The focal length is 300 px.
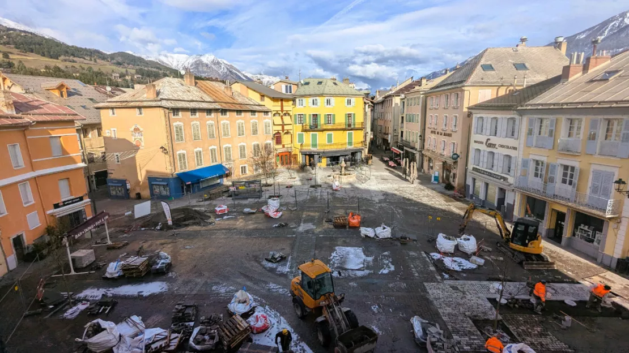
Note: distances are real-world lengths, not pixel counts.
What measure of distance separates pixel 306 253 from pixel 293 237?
8.82 feet

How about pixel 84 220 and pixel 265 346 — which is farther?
pixel 84 220

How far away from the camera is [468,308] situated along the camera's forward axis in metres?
13.1

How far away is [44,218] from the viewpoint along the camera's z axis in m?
19.9

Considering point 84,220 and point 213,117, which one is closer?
point 84,220

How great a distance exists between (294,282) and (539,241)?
14.1 metres

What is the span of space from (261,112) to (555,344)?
38.8 m

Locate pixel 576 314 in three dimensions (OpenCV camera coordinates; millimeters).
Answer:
(11065, 5838, 12641)

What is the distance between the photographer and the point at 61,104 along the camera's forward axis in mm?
36875

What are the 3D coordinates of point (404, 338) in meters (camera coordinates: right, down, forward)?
(3.45, 6.18, 11.41)

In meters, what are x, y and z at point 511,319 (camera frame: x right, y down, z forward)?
(8.17, 5.94, 12.36)

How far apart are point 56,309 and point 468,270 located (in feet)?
66.0

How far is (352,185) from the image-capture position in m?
35.7

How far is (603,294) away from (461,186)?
784 inches

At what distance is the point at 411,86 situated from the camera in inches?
2375

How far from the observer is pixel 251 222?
24.5 m

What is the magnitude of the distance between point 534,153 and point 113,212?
35.1 metres

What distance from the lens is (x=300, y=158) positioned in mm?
47562

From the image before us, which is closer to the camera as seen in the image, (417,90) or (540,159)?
(540,159)

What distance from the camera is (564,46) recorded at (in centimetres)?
3284

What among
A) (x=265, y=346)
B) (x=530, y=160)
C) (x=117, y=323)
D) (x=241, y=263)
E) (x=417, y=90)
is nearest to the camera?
(x=265, y=346)

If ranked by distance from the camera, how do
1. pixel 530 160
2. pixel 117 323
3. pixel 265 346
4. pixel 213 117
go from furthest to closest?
pixel 213 117, pixel 530 160, pixel 117 323, pixel 265 346

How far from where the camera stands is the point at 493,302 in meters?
13.5
